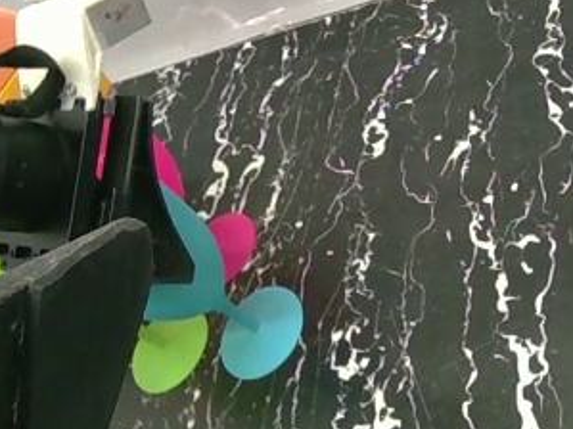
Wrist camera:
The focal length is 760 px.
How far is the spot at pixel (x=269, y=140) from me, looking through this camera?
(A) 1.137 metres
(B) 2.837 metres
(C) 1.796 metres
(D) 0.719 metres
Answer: D
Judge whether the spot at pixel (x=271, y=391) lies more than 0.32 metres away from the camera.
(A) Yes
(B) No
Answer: A
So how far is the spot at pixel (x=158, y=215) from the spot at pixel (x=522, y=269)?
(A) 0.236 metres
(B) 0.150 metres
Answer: A
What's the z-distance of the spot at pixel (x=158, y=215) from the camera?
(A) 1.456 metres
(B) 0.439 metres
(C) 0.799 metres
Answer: B
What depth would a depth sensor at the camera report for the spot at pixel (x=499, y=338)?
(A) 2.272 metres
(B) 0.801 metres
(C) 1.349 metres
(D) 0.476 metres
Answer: D
